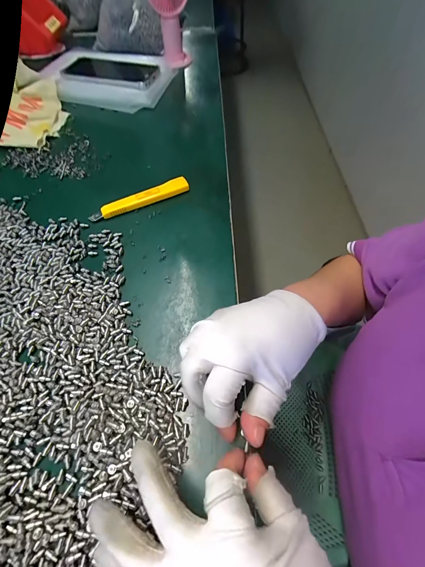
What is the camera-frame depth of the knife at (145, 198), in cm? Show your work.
Opposite edges: (89, 219), (187, 182)
Real size across the view ≈ 13.4 cm
Apparent size = √((187 − 89)² + (219 − 182)²) = 105 px
Focal length ≈ 270 px
Distance = focal length × real size ÷ apparent size = 270 × 13.4 ÷ 105 = 34.5 cm
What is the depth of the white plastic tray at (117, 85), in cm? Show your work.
Opposite edges: (39, 71), (169, 84)
Real size across the view ≈ 24.8 cm
Apparent size = √((169 − 39)² + (84 − 71)²) = 131 px
Distance = focal length × real size ÷ apparent size = 270 × 24.8 ÷ 131 = 51.1 cm
